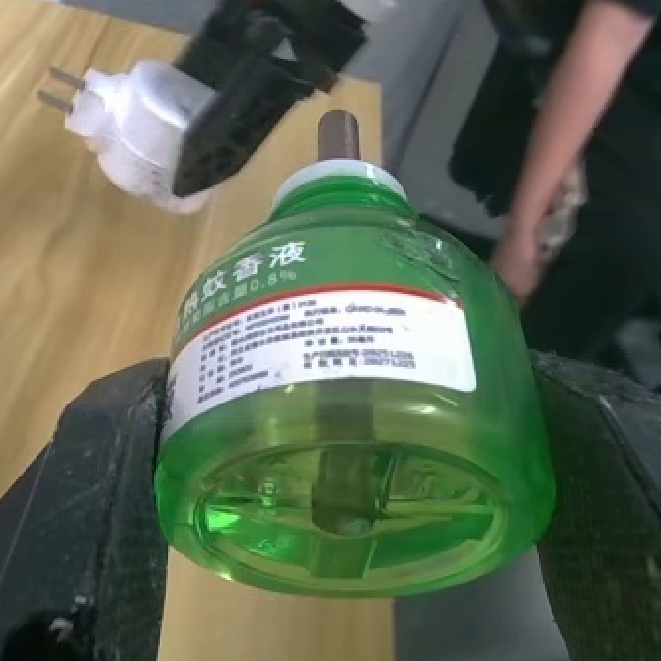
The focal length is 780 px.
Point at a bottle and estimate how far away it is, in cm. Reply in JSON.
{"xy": [338, 417], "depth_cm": 7.2}
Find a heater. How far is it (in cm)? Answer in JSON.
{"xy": [141, 131], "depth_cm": 31.0}
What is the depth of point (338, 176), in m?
0.102
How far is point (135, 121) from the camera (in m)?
0.309
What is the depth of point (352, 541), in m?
0.087
